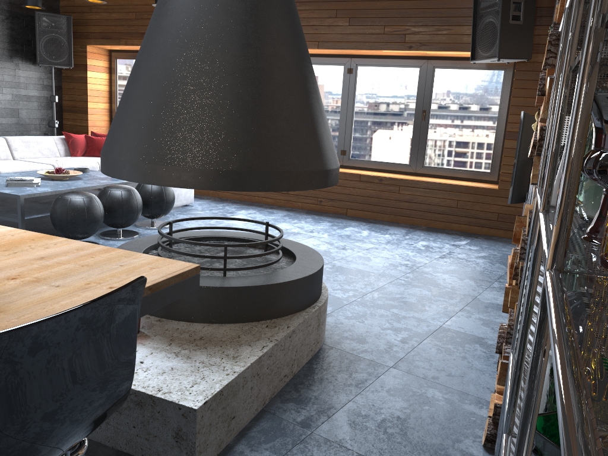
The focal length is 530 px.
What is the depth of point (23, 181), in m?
4.54
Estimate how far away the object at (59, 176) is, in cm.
502.5
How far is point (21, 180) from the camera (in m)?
4.50
